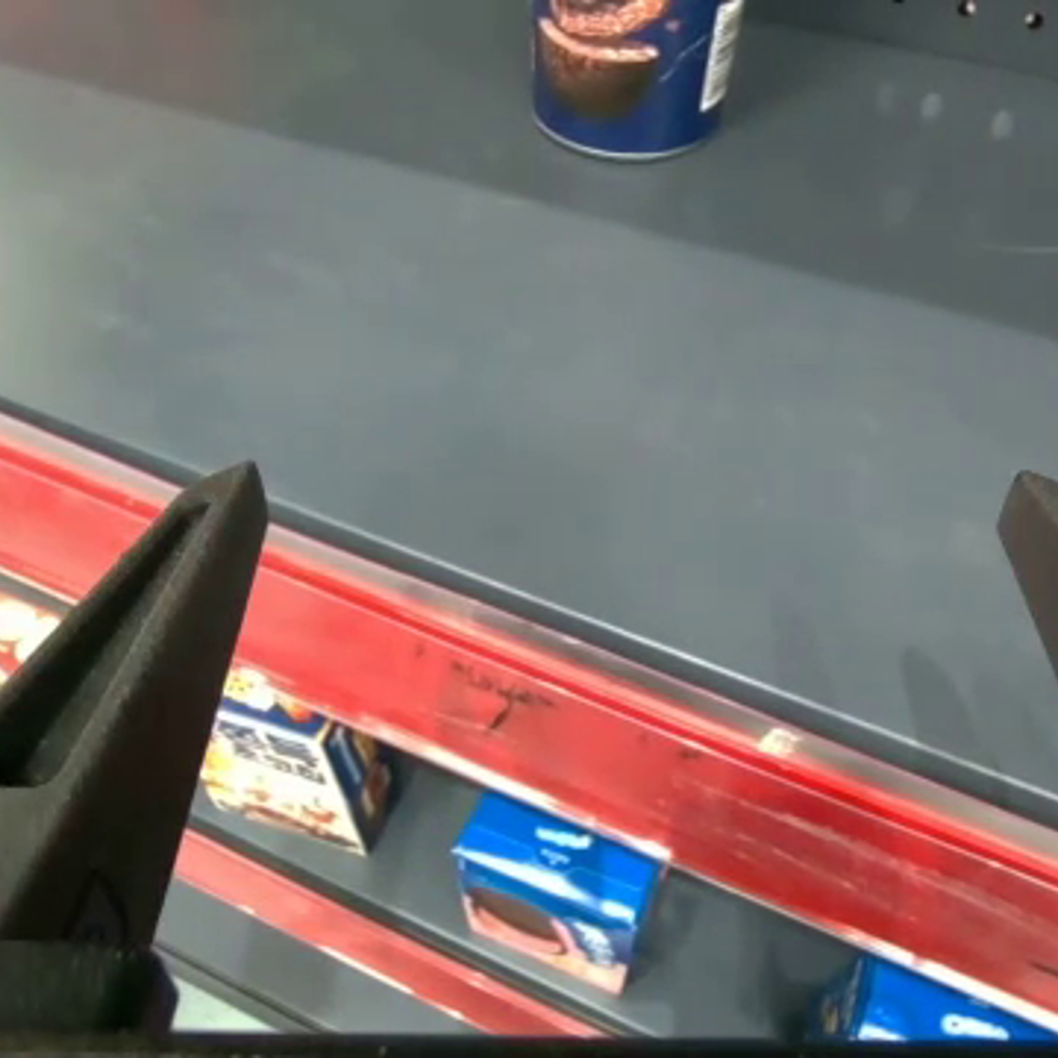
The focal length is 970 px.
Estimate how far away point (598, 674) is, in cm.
22.6
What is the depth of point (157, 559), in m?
0.10
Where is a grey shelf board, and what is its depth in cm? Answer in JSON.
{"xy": [677, 386], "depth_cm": 27.6}
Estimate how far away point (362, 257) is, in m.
0.30
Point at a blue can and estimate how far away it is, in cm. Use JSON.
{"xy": [630, 74], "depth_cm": 31.5}
